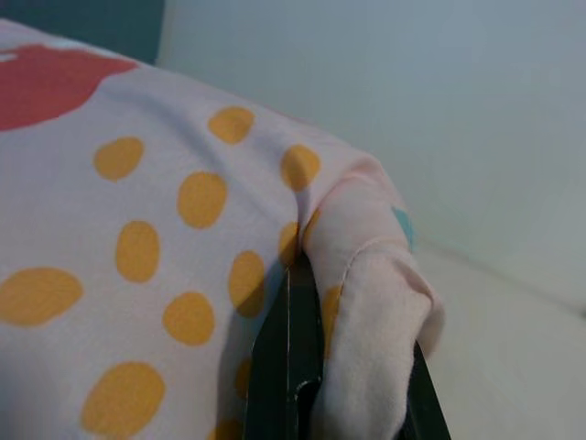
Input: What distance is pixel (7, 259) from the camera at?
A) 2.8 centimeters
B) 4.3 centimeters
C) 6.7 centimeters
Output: C
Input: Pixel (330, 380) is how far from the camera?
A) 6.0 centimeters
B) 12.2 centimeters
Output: A
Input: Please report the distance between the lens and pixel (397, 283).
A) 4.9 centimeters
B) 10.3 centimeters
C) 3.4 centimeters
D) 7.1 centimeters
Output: D
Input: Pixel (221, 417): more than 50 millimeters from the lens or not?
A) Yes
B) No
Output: A
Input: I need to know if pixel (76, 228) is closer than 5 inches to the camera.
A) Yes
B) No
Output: A
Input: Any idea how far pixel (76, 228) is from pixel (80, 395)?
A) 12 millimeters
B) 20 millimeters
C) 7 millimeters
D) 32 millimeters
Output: D
